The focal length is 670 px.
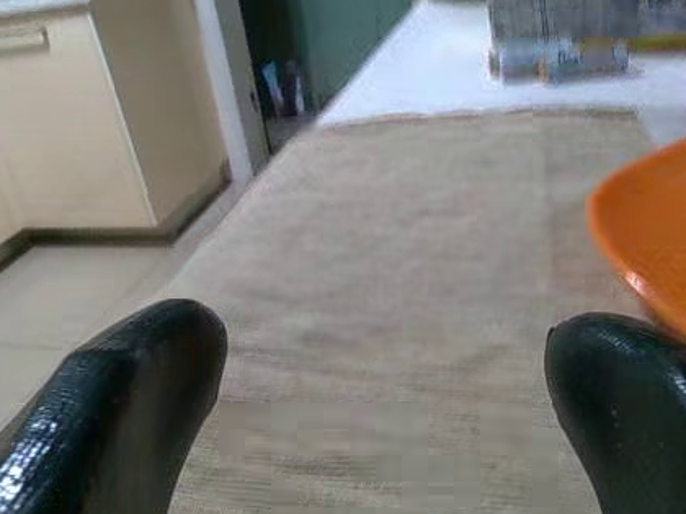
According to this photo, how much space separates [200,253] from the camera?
9.49 inches

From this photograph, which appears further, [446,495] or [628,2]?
[628,2]

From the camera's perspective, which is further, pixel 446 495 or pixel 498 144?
pixel 498 144

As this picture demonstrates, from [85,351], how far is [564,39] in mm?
405

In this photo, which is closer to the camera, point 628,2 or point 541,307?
point 541,307

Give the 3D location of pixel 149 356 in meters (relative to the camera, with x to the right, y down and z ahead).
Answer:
(-0.024, 0.012, 0.080)

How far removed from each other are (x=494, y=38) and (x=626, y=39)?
8.2cm

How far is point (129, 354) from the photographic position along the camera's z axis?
0.08m

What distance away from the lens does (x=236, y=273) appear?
0.22 m

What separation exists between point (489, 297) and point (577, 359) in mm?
97

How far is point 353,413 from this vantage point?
15.4cm

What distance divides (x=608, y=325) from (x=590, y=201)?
0.392 feet

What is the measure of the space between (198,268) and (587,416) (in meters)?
0.16

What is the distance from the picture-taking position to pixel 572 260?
0.20m

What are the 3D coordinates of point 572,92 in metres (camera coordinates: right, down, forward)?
(0.123, -0.089, 0.353)

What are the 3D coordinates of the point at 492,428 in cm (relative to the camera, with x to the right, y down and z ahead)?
(3.3, 3.8, 14.6)

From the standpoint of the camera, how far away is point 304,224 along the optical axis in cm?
25.0

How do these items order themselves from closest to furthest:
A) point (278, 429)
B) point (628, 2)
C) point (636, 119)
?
point (278, 429) < point (636, 119) < point (628, 2)

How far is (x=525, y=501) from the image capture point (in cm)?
12.8

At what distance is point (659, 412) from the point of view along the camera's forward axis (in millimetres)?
74

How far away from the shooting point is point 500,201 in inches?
9.65

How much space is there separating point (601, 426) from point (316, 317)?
11.3 centimetres

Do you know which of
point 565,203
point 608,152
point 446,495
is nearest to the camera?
point 446,495
